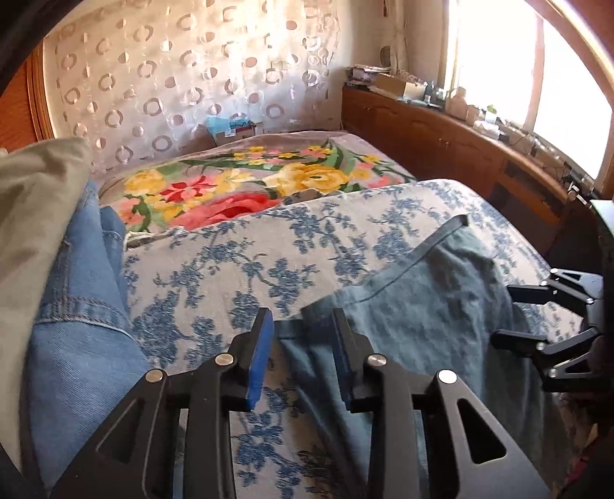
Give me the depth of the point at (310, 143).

About 1081 millimetres

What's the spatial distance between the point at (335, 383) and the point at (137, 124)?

About 1922 millimetres

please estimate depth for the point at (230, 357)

About 78 millimetres

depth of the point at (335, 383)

About 125 millimetres

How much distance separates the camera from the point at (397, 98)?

About 1254 millimetres

